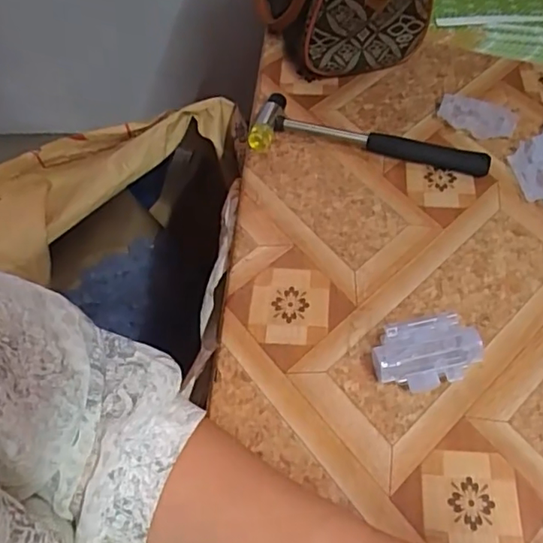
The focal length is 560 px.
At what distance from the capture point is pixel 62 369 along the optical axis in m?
0.292

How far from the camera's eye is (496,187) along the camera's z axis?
18.63 inches

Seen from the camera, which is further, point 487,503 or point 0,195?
point 0,195

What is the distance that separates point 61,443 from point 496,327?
0.964 feet

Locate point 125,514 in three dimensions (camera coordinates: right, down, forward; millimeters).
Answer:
(-76, 128, 304)

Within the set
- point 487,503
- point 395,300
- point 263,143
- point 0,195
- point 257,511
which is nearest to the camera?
point 257,511

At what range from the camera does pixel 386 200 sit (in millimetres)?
473

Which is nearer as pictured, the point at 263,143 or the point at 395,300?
the point at 395,300

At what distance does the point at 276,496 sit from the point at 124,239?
107.8 cm

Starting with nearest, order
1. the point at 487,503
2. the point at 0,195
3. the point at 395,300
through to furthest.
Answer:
the point at 487,503 < the point at 395,300 < the point at 0,195

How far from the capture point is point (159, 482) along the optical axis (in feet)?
0.984

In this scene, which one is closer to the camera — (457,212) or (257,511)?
(257,511)

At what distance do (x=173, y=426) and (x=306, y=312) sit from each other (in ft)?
0.460

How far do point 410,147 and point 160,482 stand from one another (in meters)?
0.348

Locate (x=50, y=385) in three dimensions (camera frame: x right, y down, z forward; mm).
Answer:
(-109, 57, 290)

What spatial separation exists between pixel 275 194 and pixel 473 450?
257 millimetres

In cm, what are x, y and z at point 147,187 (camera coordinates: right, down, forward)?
(-25.6, -17.6, 119.2)

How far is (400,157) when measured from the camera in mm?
499

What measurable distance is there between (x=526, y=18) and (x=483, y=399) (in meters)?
0.447

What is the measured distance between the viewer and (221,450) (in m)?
0.311

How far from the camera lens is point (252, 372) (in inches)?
15.43

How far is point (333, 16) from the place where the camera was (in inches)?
19.95

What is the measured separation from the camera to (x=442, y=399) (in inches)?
14.67
